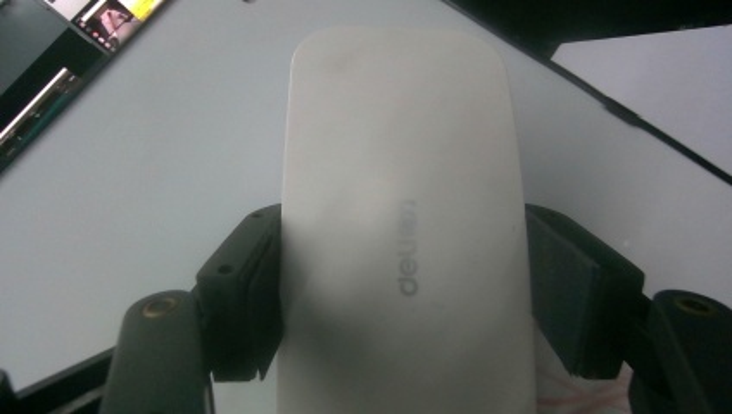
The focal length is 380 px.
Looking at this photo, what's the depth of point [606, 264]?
6.7 cm
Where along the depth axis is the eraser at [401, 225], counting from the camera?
8.9 cm
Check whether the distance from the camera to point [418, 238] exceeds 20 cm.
Nope
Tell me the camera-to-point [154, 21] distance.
13.1 cm
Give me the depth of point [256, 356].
7.2 cm
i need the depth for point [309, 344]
8.3 cm
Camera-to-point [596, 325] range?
6.8 cm
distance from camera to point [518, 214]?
9.1 cm
